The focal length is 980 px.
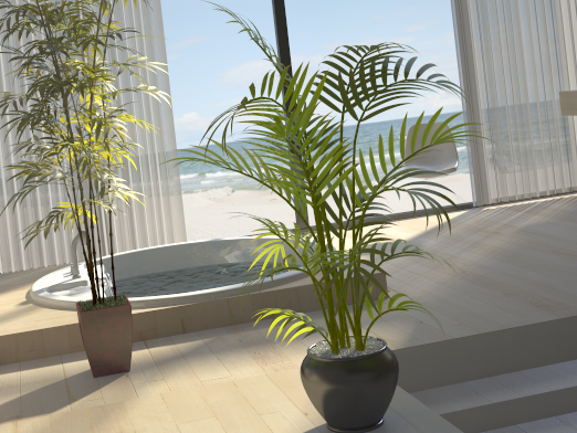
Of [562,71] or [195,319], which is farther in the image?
[562,71]

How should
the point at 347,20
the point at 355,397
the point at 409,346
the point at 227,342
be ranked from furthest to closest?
the point at 347,20, the point at 227,342, the point at 409,346, the point at 355,397

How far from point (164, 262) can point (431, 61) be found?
12.0m

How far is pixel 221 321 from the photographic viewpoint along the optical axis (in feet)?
14.7

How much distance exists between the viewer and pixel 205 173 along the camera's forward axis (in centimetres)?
1702

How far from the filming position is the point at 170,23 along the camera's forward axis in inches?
653

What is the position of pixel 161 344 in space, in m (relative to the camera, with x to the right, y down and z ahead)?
(-0.54, 0.54, 4.30)

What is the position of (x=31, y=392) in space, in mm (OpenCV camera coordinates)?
(-969, 657, 3792)

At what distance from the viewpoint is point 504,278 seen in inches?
190

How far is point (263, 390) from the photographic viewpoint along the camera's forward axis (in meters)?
3.52

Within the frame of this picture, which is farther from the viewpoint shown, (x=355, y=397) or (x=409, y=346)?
(x=409, y=346)

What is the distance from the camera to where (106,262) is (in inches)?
227

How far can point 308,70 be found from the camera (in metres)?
17.1

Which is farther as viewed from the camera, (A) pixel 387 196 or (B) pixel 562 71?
(A) pixel 387 196

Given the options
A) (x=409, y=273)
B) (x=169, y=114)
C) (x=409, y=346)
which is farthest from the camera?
(x=169, y=114)

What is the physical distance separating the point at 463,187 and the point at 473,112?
1056 centimetres

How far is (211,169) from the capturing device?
55.9ft

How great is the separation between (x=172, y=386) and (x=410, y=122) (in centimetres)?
1402

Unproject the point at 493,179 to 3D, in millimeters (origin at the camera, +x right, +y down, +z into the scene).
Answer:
(1465, -269, 7059)

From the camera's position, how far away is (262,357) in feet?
12.9

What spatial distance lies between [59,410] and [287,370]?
829mm

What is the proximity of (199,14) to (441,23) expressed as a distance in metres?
4.26

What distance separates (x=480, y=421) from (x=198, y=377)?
104 centimetres
